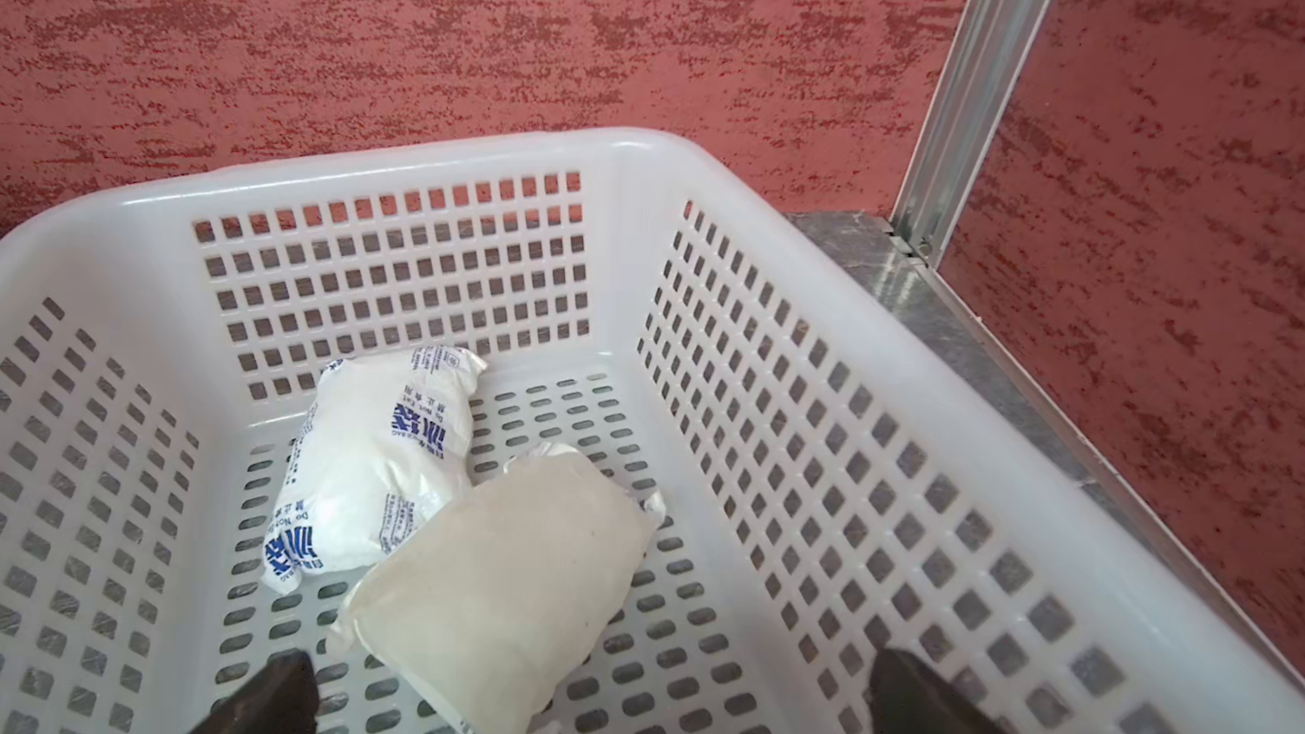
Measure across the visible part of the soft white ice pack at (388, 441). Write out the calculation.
Actual size ≈ 8.9 cm
Opposite edges: (350, 568), (418, 347)
Apparent size = √((418 − 350)² + (568 − 347)²) = 231 px
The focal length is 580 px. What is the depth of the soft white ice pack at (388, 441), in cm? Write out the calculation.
Distance from the camera = focal length × actual size / apparent size = 580 × 8.9 / 231 = 22.3 cm
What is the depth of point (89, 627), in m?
0.170
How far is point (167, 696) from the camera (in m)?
0.186
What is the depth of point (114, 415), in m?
0.207
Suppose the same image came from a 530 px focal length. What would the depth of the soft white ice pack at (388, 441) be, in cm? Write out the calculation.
Distance from the camera = focal length × actual size / apparent size = 530 × 8.9 / 231 = 20.4 cm
